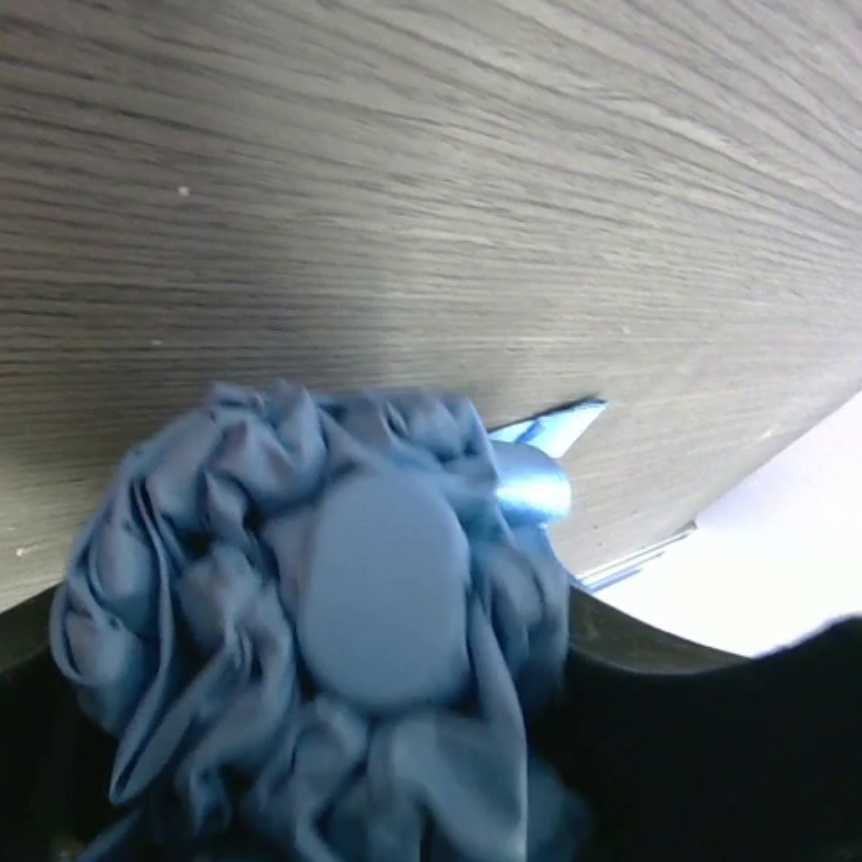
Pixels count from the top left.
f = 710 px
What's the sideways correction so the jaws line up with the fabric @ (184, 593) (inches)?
0.5 inches left.
